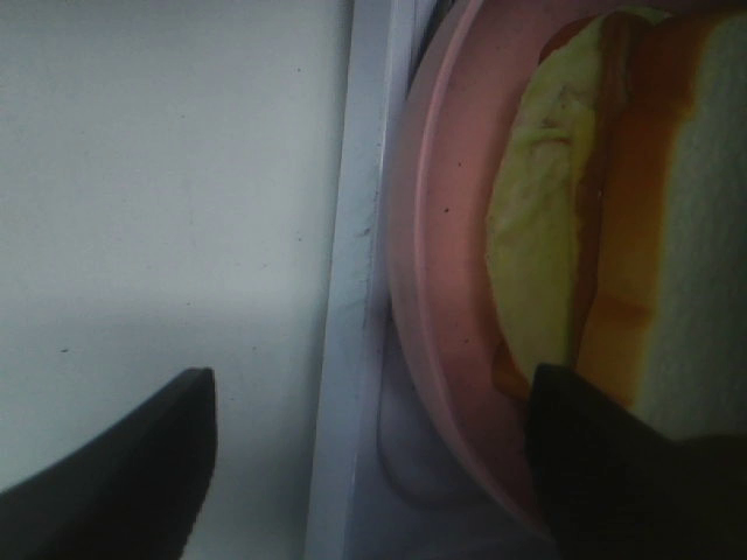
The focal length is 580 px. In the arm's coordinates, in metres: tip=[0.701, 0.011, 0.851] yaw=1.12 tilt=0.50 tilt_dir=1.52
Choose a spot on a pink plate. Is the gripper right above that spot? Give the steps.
Pink plate: pixel (479, 64)
Going straight down, the gripper lands at: (237, 297)
Error right in the image ≈ 0.066 m
Error up in the image ≈ 0.080 m
Image right, in the arm's axes = (cos(yaw), sin(yaw)) = (cos(1.12), sin(1.12)) = (0.436, 0.900)
Image up, in the arm's axes = (-sin(yaw), cos(yaw)) = (-0.900, 0.436)
Move = error right * image right + error up * image up = 0.066 * (0.436, 0.900) + 0.080 * (-0.900, 0.436) = (-0.043, 0.094) m
New position = tip + move = (0.701, 0.011) + (-0.043, 0.094) = (0.658, 0.105) m
Distance to move = sqrt((-0.043)^2 + 0.094^2) = 0.103 m
Lined up (within 0.02 m)? 0.103 >= 0.02, so no
